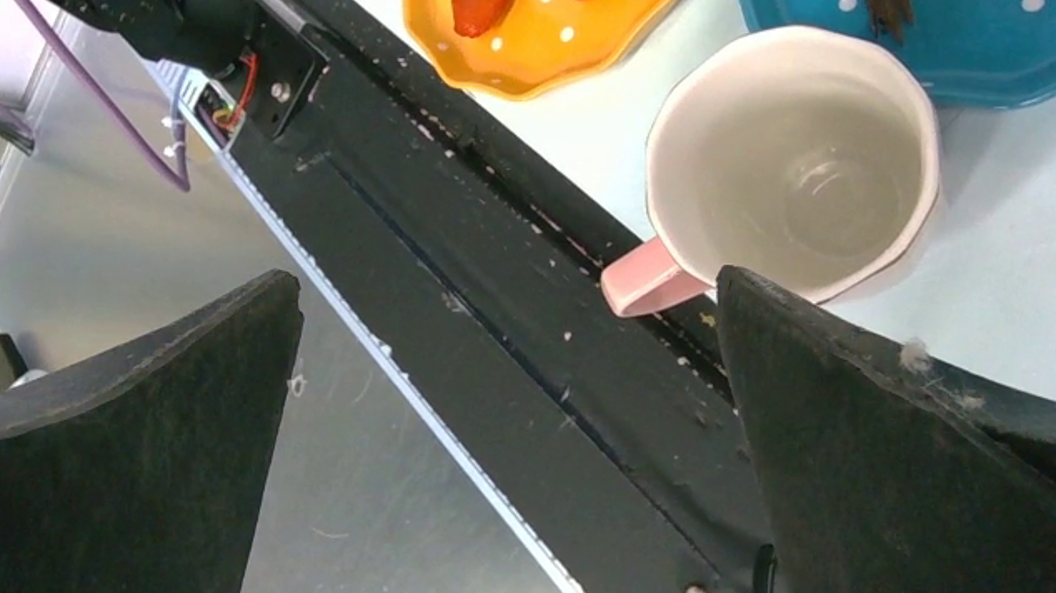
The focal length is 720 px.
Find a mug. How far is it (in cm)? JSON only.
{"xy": [795, 132], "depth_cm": 27.2}
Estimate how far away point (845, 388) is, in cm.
9.3
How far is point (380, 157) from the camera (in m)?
0.456
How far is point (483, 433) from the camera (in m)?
0.383
